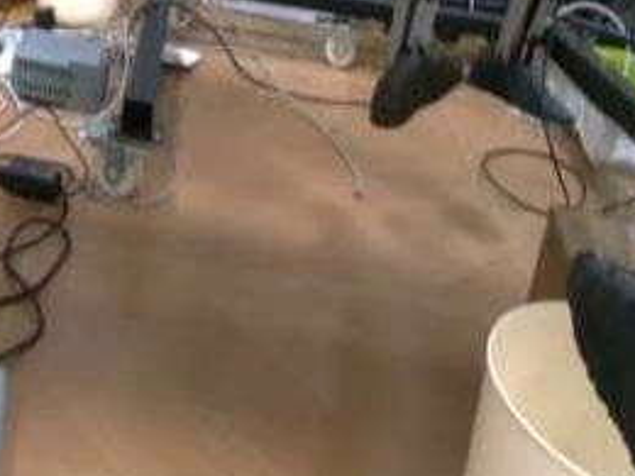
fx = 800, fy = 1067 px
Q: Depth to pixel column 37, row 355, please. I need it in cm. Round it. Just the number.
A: 97
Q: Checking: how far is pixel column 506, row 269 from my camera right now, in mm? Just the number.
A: 1401
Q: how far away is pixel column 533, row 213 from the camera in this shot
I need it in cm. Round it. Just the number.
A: 159
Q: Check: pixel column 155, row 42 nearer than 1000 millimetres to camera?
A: no
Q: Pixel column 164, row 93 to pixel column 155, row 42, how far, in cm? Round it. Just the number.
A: 25
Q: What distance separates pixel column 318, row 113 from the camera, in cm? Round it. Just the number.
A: 177
